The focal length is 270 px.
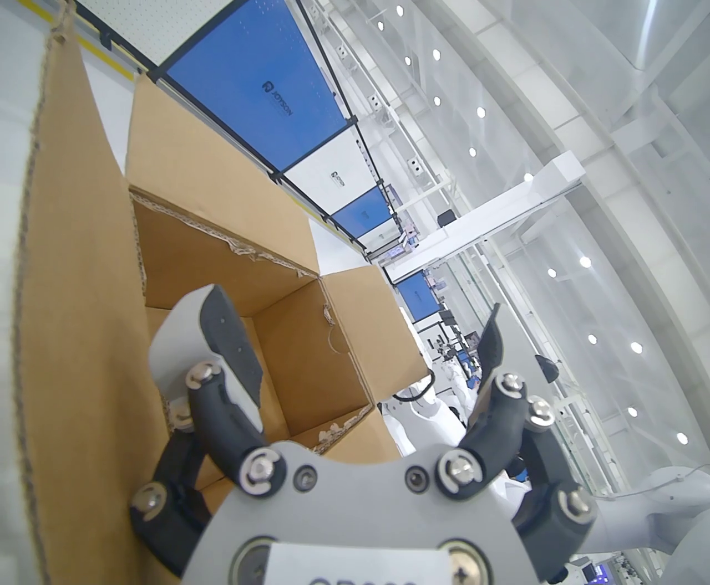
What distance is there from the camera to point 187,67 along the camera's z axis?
172.0 cm

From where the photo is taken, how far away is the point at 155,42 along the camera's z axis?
150.8cm

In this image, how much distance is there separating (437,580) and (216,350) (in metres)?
0.081

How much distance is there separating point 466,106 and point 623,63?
2.841m

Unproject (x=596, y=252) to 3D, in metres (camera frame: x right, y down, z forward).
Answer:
(4.290, -0.731, 4.648)

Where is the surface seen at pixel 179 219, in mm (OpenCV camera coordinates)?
(-159, -64, 225)

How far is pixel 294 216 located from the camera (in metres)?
0.431

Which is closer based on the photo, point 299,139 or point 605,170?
point 299,139

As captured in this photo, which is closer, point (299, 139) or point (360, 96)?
point (299, 139)

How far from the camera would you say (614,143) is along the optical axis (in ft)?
12.953

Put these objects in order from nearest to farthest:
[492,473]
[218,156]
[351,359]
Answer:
[492,473] → [218,156] → [351,359]

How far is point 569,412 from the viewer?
6.106 m

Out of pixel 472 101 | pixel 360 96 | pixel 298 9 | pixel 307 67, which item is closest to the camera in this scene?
pixel 298 9

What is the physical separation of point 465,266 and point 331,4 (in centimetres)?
761.8

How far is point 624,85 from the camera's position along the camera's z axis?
132.98 inches

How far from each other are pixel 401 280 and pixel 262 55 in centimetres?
489.8

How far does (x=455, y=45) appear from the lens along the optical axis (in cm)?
506.3

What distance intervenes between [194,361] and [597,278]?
6.606 metres

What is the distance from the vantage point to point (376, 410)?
391 mm

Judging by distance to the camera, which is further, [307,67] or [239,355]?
[307,67]

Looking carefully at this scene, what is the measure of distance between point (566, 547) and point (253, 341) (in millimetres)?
486

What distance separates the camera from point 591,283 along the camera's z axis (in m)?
5.047

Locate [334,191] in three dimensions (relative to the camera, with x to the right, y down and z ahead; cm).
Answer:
(-37.8, -140.6, 368.5)
